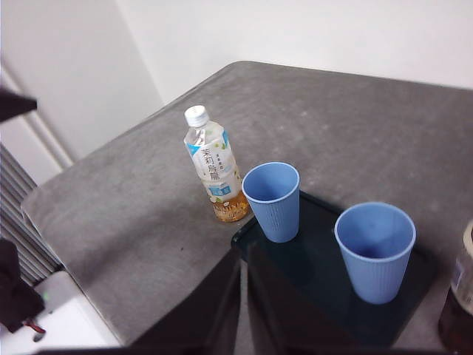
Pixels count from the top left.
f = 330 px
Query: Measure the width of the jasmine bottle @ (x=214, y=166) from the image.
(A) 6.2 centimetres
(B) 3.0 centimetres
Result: A
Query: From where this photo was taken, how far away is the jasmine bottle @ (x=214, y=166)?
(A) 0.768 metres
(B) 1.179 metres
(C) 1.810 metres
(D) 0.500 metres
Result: D
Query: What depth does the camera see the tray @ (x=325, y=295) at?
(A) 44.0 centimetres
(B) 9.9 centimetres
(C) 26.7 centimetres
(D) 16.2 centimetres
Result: A
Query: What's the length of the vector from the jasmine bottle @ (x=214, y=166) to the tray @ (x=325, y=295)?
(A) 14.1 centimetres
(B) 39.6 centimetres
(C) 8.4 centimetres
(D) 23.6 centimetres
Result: D
